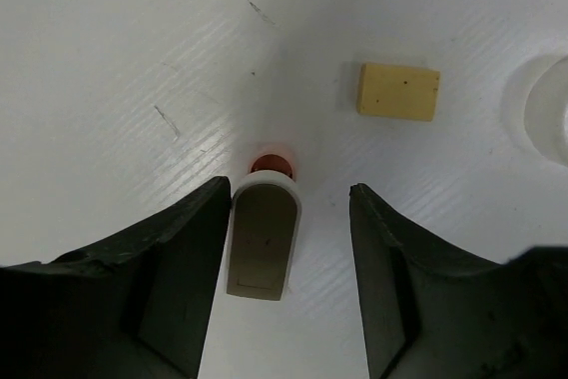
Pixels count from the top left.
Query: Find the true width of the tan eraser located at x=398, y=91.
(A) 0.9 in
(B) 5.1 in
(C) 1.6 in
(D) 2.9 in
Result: (A) 0.9 in
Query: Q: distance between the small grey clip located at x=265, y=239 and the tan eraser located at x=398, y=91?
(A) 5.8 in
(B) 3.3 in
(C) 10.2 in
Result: (B) 3.3 in
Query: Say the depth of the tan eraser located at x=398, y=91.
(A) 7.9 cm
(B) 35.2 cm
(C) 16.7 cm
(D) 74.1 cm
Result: (C) 16.7 cm
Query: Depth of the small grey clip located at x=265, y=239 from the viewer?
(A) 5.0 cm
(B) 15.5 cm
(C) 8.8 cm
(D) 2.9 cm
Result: (B) 15.5 cm
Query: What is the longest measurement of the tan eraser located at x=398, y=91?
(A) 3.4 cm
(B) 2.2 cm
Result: (A) 3.4 cm
